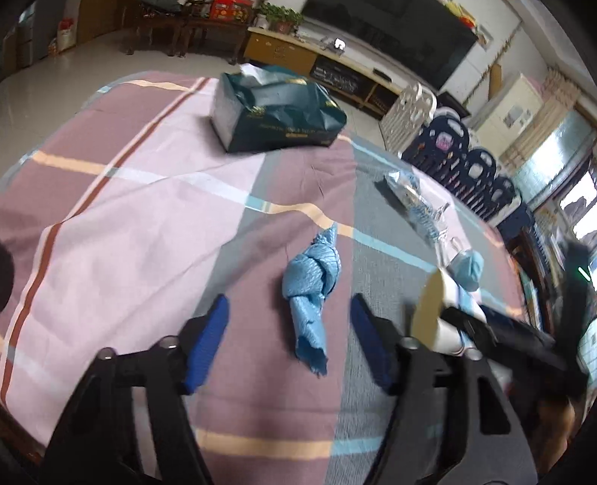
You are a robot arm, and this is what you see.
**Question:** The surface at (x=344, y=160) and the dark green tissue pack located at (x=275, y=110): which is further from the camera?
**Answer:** In terms of distance to the camera, between the surface at (x=344, y=160) and the dark green tissue pack located at (x=275, y=110) the larger belongs to the surface at (x=344, y=160).

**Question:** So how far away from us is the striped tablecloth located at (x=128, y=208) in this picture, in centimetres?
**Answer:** The scene depth at the striped tablecloth located at (x=128, y=208) is 15.1 centimeters.

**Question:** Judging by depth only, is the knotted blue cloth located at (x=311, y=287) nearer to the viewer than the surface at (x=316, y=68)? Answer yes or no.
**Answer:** Yes.

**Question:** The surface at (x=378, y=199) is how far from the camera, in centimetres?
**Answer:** As far as I can tell, the surface at (x=378, y=199) is 29.6 centimeters from the camera.

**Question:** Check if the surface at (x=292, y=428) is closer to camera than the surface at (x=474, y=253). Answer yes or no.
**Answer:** Yes.

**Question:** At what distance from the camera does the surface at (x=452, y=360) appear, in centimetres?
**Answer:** The camera is separated from the surface at (x=452, y=360) by 6.8 centimeters.

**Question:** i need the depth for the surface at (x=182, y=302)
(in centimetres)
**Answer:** The distance between the camera and the surface at (x=182, y=302) comes out to 13.4 centimeters.

